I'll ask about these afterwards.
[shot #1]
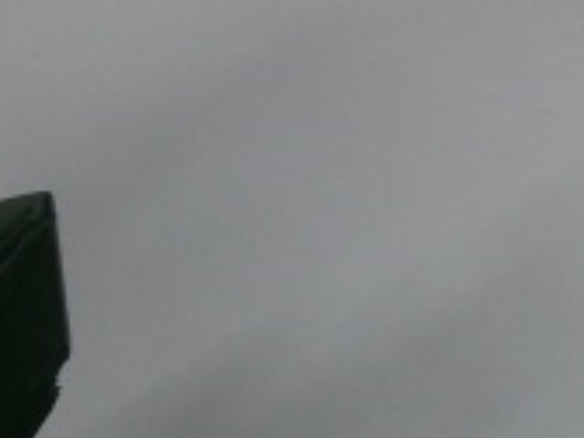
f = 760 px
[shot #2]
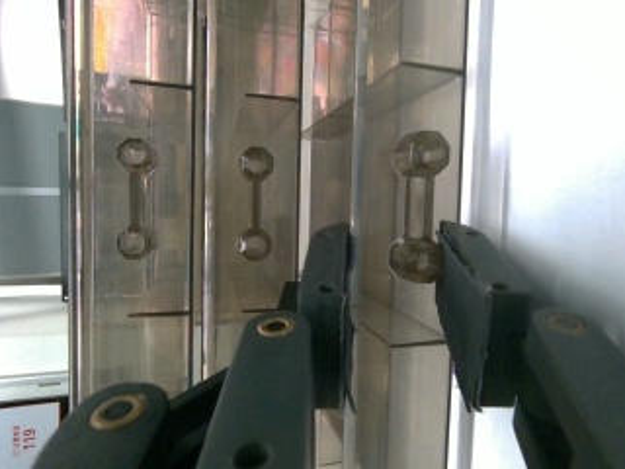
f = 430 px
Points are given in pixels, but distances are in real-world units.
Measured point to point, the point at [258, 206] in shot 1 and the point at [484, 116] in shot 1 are 2 inches apart.
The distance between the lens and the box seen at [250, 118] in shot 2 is 6 inches.
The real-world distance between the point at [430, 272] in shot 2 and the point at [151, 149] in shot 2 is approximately 3 inches.
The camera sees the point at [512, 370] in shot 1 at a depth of 5 inches.
